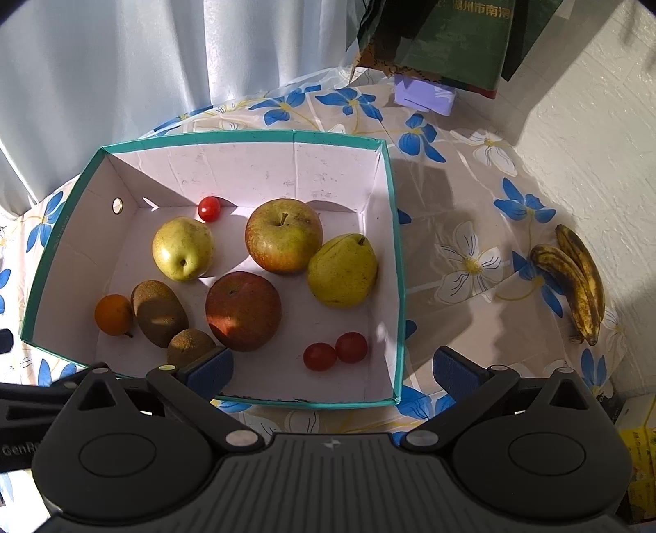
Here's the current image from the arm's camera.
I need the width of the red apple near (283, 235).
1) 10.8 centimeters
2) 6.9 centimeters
2)
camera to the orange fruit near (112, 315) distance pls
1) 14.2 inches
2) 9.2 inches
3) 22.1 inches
2)
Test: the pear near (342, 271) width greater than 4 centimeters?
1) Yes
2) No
1)
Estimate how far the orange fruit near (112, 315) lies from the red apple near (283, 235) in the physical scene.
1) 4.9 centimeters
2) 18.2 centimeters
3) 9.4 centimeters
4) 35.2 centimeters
2)
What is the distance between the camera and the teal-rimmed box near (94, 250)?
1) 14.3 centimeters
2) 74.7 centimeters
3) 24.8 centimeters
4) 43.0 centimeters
3)
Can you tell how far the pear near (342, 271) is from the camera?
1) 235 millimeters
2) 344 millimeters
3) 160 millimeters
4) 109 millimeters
1)
